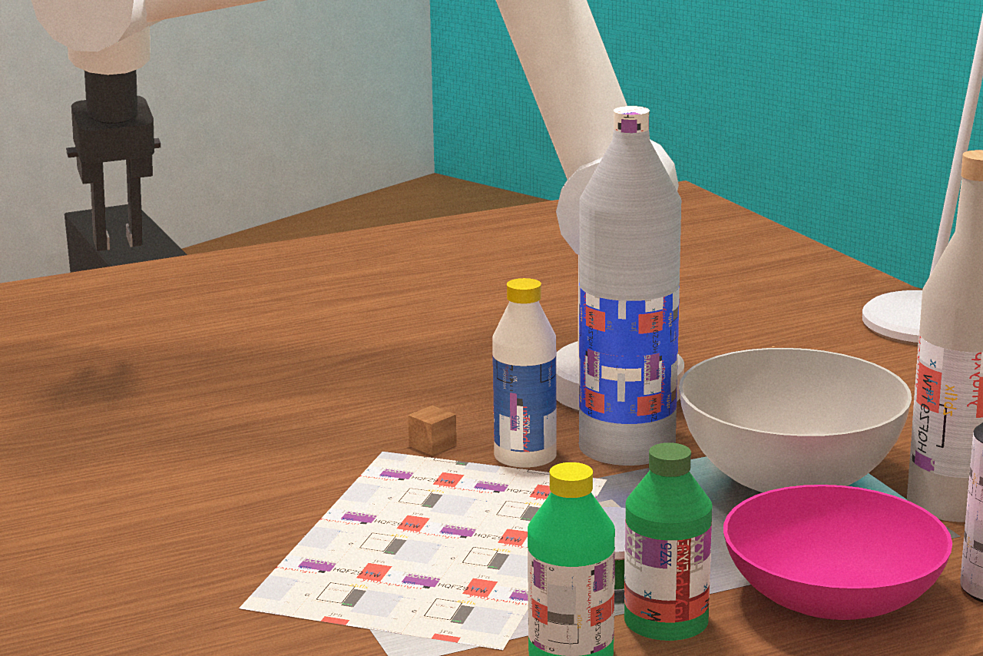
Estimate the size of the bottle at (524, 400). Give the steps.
Actual size ≈ 16.9 cm
Opposite edges: (523, 278), (525, 467)
Apparent size = √((525 − 523)² + (467 − 278)²) = 189 px
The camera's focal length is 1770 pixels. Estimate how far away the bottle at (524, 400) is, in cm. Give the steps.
Depth = focal length × actual size ÷ apparent size = 1770 × 16.9 ÷ 189 = 158.3 cm
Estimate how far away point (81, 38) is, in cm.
158.6
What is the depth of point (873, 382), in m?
1.566
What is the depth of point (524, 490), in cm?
152.5
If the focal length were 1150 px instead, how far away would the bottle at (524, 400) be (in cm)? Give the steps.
Depth = focal length × actual size ÷ apparent size = 1150 × 16.9 ÷ 189 = 102.8 cm
